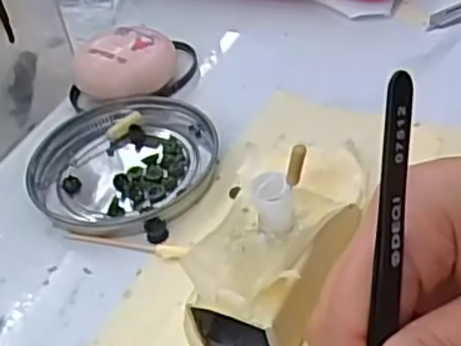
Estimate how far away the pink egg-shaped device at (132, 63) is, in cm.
35.3
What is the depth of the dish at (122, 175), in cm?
31.9
